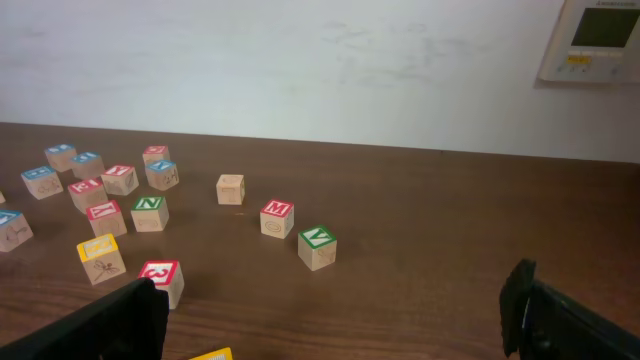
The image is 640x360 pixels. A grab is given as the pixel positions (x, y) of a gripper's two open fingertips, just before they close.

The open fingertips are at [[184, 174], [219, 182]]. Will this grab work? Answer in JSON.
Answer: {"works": false, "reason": "misses"}

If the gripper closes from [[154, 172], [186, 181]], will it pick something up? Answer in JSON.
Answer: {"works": true}

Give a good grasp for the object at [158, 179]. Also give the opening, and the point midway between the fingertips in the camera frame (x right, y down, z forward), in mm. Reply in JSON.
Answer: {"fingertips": [[144, 189], [179, 171]], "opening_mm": 61, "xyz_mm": [-222, 1, 467]}

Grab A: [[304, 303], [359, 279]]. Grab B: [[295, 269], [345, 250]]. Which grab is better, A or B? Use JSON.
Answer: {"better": "B", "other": "misses"}

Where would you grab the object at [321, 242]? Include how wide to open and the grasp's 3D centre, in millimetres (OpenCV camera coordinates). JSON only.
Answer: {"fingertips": [[284, 264], [344, 243]], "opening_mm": 73, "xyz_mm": [-1, 79, 347]}

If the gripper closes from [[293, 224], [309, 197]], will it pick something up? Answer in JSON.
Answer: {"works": false, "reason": "finger_hits_object"}

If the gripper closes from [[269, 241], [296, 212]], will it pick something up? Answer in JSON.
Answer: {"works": true}

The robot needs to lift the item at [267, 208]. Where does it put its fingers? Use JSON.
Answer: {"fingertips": [[252, 233], [302, 217]]}

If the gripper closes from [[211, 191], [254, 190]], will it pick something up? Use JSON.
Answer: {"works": true}

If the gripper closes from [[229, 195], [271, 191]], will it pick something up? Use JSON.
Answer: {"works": false, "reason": "finger_hits_object"}

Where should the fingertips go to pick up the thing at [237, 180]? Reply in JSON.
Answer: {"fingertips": [[212, 195], [251, 196]]}

